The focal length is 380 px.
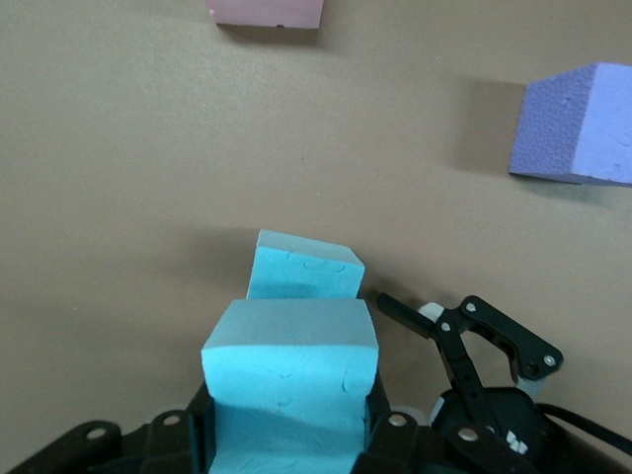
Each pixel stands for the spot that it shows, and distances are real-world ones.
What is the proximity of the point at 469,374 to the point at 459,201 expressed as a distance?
11.7 cm

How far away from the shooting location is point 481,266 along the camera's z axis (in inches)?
10.74

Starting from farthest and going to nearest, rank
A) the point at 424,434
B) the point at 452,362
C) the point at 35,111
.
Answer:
the point at 35,111, the point at 452,362, the point at 424,434

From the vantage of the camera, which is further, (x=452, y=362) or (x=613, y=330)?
(x=613, y=330)

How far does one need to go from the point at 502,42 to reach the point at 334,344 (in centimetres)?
23.0

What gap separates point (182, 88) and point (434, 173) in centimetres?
17.1

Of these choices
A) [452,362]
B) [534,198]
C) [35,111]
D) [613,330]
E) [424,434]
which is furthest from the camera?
[613,330]

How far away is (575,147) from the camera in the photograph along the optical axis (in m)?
0.203

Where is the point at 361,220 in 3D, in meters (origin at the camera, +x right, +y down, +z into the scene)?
(0.029, -0.014, 0.259)

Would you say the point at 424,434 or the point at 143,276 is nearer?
the point at 424,434

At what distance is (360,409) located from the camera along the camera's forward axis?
128mm

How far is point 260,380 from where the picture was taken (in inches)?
4.98

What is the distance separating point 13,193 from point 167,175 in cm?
9.5

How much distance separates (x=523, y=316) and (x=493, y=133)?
13.6 cm

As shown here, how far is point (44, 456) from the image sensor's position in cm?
9.6

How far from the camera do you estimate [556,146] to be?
217 mm

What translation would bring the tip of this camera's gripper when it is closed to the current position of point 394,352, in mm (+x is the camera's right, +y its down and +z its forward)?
(66, 19, 116)

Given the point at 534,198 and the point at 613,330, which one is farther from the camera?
the point at 613,330

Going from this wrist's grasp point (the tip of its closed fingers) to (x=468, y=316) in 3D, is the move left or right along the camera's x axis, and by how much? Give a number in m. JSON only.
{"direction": "right", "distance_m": 0.097}

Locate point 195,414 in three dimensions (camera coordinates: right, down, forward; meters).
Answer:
(-0.039, 0.055, 0.120)

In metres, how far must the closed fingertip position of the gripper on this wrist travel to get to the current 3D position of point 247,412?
0.039

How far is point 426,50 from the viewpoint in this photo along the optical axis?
241 millimetres

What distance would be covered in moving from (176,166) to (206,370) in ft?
0.512

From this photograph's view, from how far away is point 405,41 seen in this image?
0.239 meters

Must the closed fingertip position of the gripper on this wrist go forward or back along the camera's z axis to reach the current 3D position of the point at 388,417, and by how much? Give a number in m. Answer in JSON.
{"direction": "back", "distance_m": 0.049}

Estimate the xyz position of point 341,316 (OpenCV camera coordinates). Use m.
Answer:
(0.009, 0.030, 0.154)

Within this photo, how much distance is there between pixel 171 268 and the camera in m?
0.254
